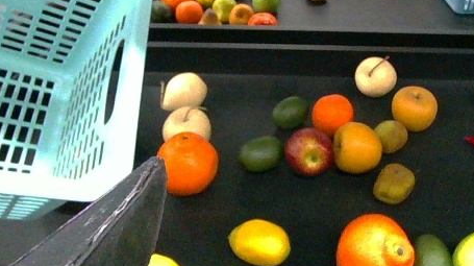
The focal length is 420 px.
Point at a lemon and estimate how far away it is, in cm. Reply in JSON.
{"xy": [259, 242], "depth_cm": 55.9}
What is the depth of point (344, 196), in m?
0.669
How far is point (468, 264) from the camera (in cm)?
52.2
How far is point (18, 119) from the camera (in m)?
0.571
